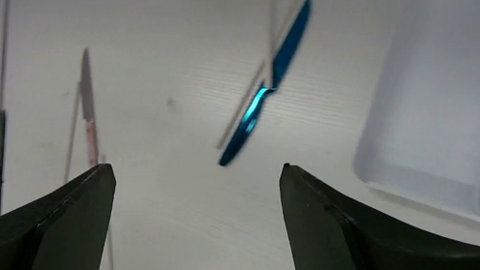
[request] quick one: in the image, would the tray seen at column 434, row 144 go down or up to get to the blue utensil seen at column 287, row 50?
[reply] up
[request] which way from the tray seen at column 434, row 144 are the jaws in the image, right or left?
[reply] left
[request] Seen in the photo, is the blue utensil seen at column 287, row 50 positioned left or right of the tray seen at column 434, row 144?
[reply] left
